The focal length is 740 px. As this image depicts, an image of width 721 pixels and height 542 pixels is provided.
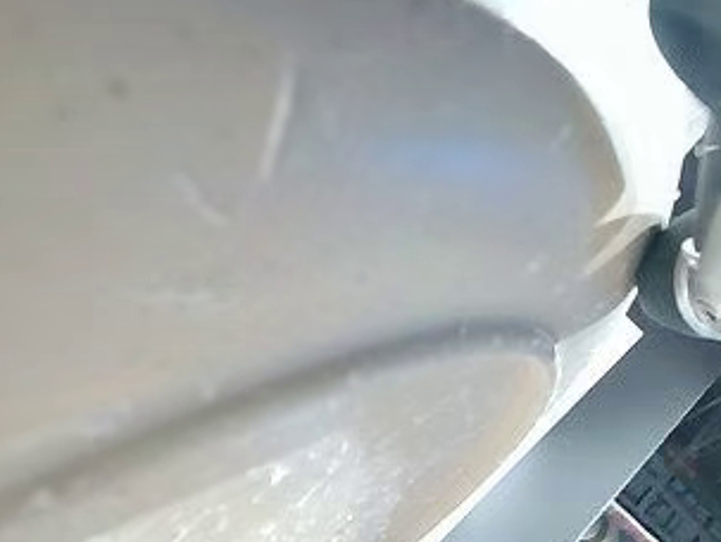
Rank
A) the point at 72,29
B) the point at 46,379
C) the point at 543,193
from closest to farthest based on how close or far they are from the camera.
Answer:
the point at 72,29
the point at 46,379
the point at 543,193

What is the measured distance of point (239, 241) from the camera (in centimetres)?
7.6

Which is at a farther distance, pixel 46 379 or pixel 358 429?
pixel 358 429

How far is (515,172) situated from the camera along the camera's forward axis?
10.3cm

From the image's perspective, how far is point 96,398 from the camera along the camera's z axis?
0.079 metres

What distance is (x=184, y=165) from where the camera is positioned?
0.065 metres

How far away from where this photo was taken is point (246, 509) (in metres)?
0.118

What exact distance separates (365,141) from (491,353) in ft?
0.197

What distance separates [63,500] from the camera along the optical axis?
0.276 feet

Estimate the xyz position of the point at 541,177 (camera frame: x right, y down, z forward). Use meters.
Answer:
(0.027, -0.014, 0.107)

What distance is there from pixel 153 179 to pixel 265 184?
0.013m

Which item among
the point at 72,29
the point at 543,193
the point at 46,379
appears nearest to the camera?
the point at 72,29

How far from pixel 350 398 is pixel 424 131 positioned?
0.046m

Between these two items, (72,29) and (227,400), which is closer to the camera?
(72,29)

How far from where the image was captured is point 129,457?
0.089 meters

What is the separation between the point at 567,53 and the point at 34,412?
7.5 centimetres

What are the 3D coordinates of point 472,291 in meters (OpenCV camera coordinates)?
(0.018, 0.003, 0.120)

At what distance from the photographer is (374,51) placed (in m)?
0.078

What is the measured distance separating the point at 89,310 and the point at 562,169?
70 millimetres

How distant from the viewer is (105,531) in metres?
0.091

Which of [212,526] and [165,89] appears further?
[212,526]

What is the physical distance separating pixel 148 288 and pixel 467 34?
0.046 metres

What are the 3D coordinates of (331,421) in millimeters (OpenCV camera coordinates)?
(-4, 23, 117)
